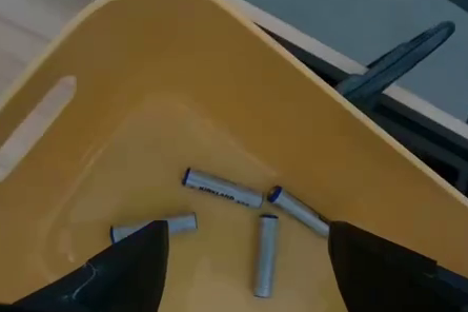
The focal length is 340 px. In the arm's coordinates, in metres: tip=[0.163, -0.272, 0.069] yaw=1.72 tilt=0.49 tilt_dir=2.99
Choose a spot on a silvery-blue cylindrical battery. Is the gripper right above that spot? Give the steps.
Silvery-blue cylindrical battery: pixel (266, 261)
Where the gripper would land: (210, 224)
Offset right in the picture: about 0.030 m
Offset up in the picture: about -0.020 m
Picture right, in the arm's axes = (cos(yaw), sin(yaw)) = (cos(1.72), sin(1.72)) = (-0.149, 0.989)
Picture up, in the arm's axes = (-sin(yaw), cos(yaw)) = (-0.989, -0.149)
Move = offset right * picture right + offset up * picture up = 0.030 * (-0.149, 0.989) + (-0.020) * (-0.989, -0.149) = (0.015, 0.033) m
New position = tip + move = (0.163, -0.272) + (0.015, 0.033) = (0.178, -0.239) m
Length of the move = sqrt(0.015^2 + 0.033^2) = 0.036 m
Lined up (within 0.02 m)? 0.036 >= 0.02, so no
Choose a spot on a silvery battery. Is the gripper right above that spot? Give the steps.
Silvery battery: pixel (198, 179)
Where the gripper would land: (210, 224)
Offset right in the picture: about -0.007 m
Offset up in the picture: about 0.024 m
Picture right, in the arm's axes = (cos(yaw), sin(yaw)) = (cos(1.72), sin(1.72)) = (-0.149, 0.989)
Picture up, in the arm's axes = (-sin(yaw), cos(yaw)) = (-0.989, -0.149)
Move = offset right * picture right + offset up * picture up = -0.007 * (-0.149, 0.989) + 0.024 * (-0.989, -0.149) = (-0.023, -0.010) m
New position = tip + move = (0.163, -0.272) + (-0.023, -0.010) = (0.140, -0.282) m
Length of the move = sqrt((-0.023)^2 + (-0.010)^2) = 0.025 m
Lined up (within 0.02 m)? 0.025 >= 0.02, so no
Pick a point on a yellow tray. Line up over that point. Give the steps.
Yellow tray: pixel (196, 98)
Where the gripper would land: (210, 224)
Offset right in the picture: about -0.010 m
Offset up in the picture: about 0.067 m
Picture right, in the arm's axes = (cos(yaw), sin(yaw)) = (cos(1.72), sin(1.72)) = (-0.149, 0.989)
Picture up, in the arm's axes = (-sin(yaw), cos(yaw)) = (-0.989, -0.149)
Move = offset right * picture right + offset up * picture up = -0.010 * (-0.149, 0.989) + 0.067 * (-0.989, -0.149) = (-0.065, -0.020) m
New position = tip + move = (0.163, -0.272) + (-0.065, -0.020) = (0.098, -0.292) m
Length of the move = sqrt((-0.065)^2 + (-0.020)^2) = 0.068 m
Lined up before moving (within 0.02 m)? 0.068 >= 0.02, so no
